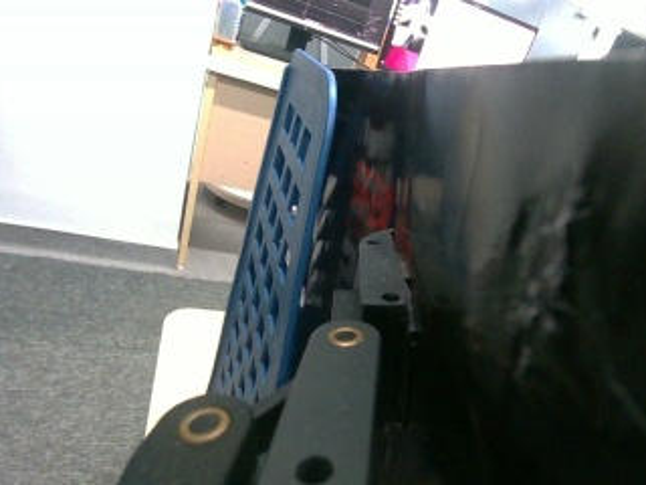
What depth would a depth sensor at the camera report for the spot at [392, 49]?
1.77 m
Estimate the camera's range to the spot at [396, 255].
0.10 m
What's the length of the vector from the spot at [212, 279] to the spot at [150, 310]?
0.27 m
